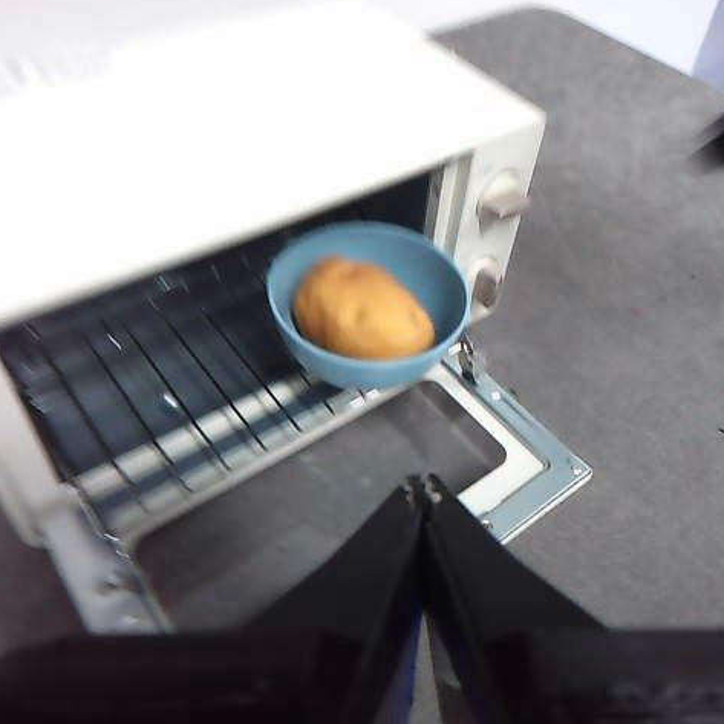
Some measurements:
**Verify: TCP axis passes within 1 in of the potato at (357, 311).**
No.

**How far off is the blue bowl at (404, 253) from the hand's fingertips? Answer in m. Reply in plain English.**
The blue bowl at (404, 253) is located 0.343 m from the end effector's fingertips.

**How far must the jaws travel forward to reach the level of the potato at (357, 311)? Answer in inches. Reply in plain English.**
For the fingertips to be even with the potato at (357, 311), the arm must advance 11.2 in.

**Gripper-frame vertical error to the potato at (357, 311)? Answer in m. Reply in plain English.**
The gripper's vertical error to the potato at (357, 311), expressed in its own frame, is 0.046 m down.

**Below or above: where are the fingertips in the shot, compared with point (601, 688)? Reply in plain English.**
In the shot, the fingertips are above point (601, 688).

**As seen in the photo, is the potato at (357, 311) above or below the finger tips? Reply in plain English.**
In the photo, the potato at (357, 311) is above the finger tips.

